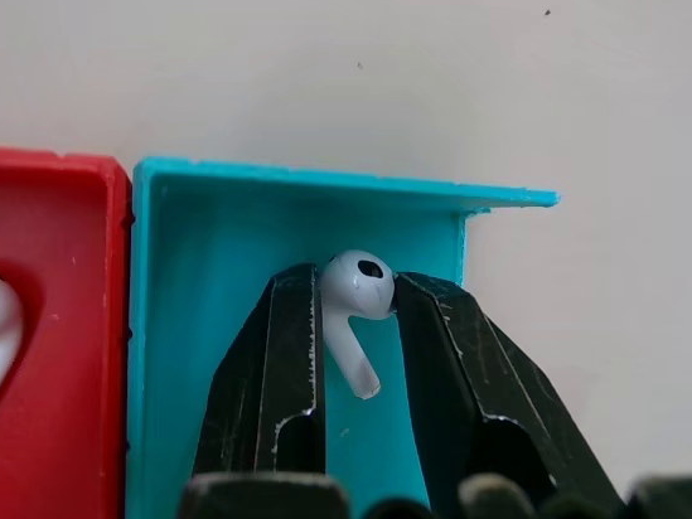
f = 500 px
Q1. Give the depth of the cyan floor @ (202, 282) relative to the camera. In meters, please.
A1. 0.099 meters

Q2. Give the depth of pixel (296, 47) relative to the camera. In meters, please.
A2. 0.112 meters

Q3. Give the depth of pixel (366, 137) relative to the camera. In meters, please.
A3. 0.120 meters

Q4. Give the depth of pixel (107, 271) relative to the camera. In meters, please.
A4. 0.077 meters

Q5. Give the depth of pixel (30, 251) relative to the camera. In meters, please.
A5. 0.089 meters

